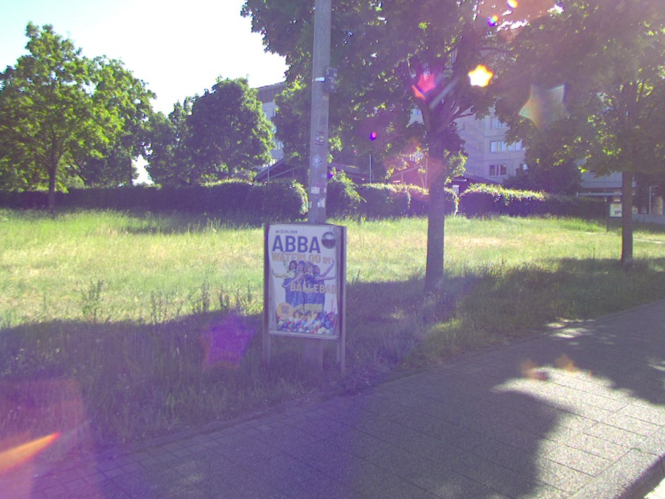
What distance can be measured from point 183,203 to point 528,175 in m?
51.2

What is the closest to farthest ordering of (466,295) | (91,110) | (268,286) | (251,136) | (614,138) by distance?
1. (268,286)
2. (466,295)
3. (614,138)
4. (91,110)
5. (251,136)

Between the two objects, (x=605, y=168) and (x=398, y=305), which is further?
(x=605, y=168)

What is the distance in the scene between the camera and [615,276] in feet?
40.3

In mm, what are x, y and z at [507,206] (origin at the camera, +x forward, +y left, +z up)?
(41767, -12148, 2912)

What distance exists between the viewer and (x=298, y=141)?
30357mm

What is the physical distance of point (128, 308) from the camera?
7483 millimetres

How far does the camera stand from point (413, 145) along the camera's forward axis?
980 centimetres

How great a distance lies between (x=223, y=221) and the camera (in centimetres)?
2652

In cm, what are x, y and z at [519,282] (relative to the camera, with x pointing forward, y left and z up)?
(1030, -317, -52)

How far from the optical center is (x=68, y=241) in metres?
15.1

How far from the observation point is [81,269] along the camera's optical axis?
11.2 m

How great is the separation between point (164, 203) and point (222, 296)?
29.2 metres

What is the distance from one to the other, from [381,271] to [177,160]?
31830 millimetres

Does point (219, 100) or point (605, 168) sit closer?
point (605, 168)

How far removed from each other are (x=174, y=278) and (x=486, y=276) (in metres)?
6.33

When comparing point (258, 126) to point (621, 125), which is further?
point (258, 126)

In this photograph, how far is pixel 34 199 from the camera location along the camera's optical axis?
50.7 m

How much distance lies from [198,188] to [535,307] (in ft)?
85.5

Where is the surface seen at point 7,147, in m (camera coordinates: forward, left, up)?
(24.89, 14.75, 4.43)

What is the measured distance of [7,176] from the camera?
3000cm

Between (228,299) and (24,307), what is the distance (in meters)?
2.86

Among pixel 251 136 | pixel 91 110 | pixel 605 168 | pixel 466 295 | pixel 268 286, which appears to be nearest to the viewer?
pixel 268 286
